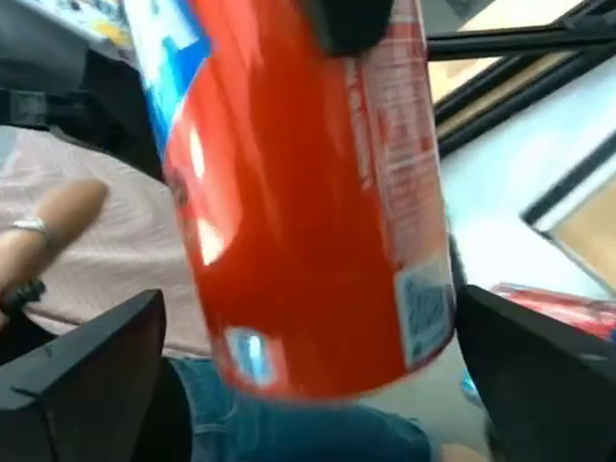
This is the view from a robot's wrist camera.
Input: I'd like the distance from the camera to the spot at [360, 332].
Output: 8.4 cm
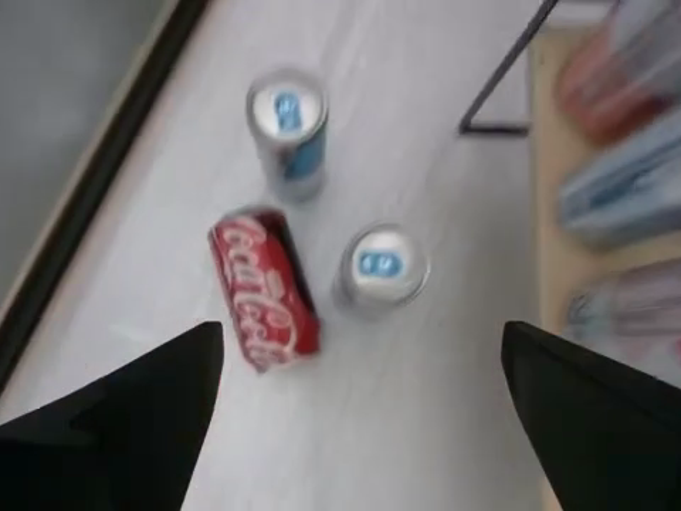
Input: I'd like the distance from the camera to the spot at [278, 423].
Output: 38.3 cm
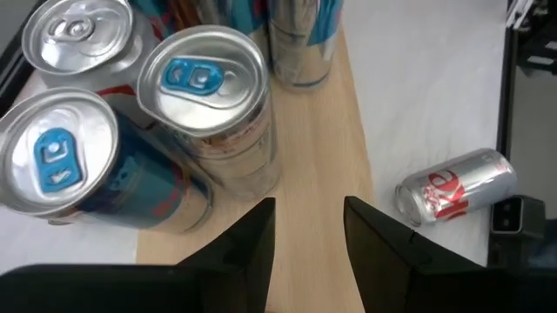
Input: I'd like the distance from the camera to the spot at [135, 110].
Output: 15.6 cm
